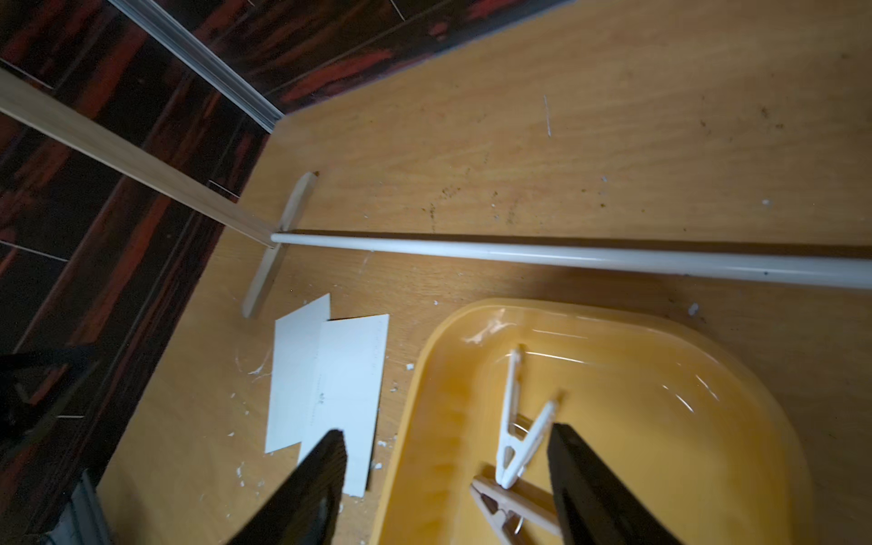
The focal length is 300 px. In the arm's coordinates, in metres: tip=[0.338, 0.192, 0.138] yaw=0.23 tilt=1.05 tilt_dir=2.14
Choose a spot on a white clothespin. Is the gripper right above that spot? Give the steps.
White clothespin: at (516, 449)
Going straight down, the gripper lands at: (545, 446)
Error right in the picture ≈ -0.016 m
Error up in the picture ≈ -0.001 m
Picture right, in the arm's axes = (cos(yaw), sin(yaw)) = (cos(0.23), sin(0.23)) = (0.974, 0.228)
Picture up, in the arm's axes = (-sin(yaw), cos(yaw)) = (-0.228, 0.974)
Move = error right × picture right + error up × picture up = -0.016 × (0.974, 0.228) + (-0.001) × (-0.228, 0.974) = (-0.015, -0.005) m
Target = tip + move = (0.338, 0.192) + (-0.015, -0.005) = (0.323, 0.187) m
Length of the move = √((-0.015)² + (-0.005)²) = 0.016 m
Lined up (within 0.02 m)? 0.016 < 0.02, so yes
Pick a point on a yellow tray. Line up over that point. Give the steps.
Yellow tray: at (673, 413)
Going straight down, the gripper lands at: (545, 446)
Error right in the picture ≈ 0.071 m
Error up in the picture ≈ 0.015 m
Picture right, in the arm's axes = (cos(yaw), sin(yaw)) = (cos(0.23), sin(0.23)) = (0.974, 0.228)
Picture up, in the arm's axes = (-sin(yaw), cos(yaw)) = (-0.228, 0.974)
Move = error right × picture right + error up × picture up = 0.071 × (0.974, 0.228) + 0.015 × (-0.228, 0.974) = (0.066, 0.031) m
Target = tip + move = (0.338, 0.192) + (0.066, 0.031) = (0.404, 0.223) m
Length of the move = √(0.066² + 0.031²) = 0.073 m
Lined up to begin with (within 0.02 m)? 0.073 ≥ 0.02, so no
